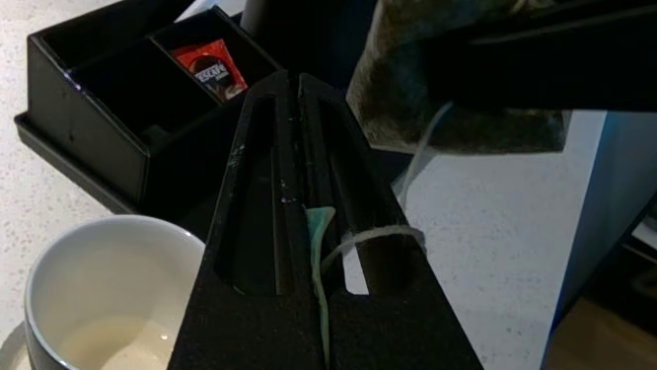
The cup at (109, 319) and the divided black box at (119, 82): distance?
I get 187 mm.
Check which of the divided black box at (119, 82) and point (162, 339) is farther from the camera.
That's the divided black box at (119, 82).
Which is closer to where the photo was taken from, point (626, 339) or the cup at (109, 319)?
It looks like the cup at (109, 319) is nearer.
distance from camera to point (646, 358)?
It's about 1711 mm away.
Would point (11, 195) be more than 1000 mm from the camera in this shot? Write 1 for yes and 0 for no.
0
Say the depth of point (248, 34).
554 mm.
